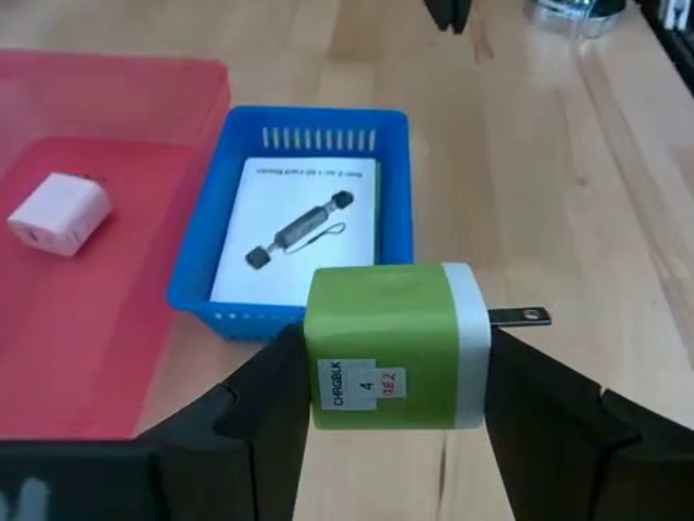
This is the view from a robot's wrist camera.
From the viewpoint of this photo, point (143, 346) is 26 centimeters away.
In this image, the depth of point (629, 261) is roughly 31 centimeters.
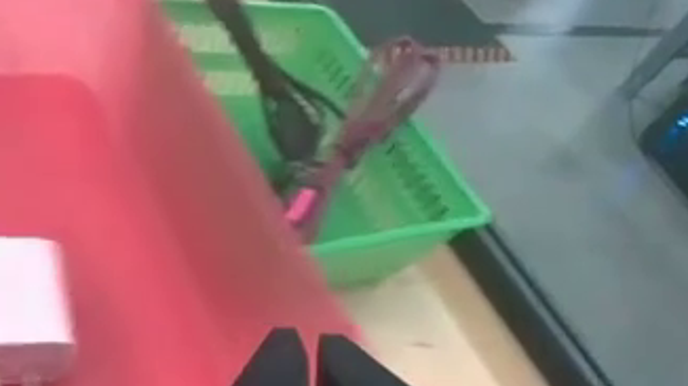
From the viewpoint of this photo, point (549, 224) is 219 centimeters away.
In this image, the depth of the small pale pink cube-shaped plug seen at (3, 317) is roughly 20 centimeters.
